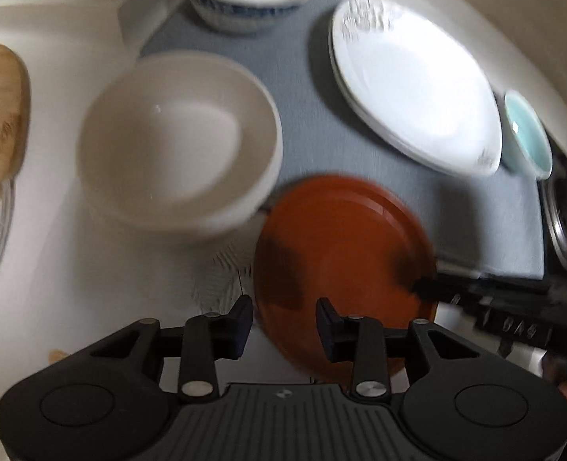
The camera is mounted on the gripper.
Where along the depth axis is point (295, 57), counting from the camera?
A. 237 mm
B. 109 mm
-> A
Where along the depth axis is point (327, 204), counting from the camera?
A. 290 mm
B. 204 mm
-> B
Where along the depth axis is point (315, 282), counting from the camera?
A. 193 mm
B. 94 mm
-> A
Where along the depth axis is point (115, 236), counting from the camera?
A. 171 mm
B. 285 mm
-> A
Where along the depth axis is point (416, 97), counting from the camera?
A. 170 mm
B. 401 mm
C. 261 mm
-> C
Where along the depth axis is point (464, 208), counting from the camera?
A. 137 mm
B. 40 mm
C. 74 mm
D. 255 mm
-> D
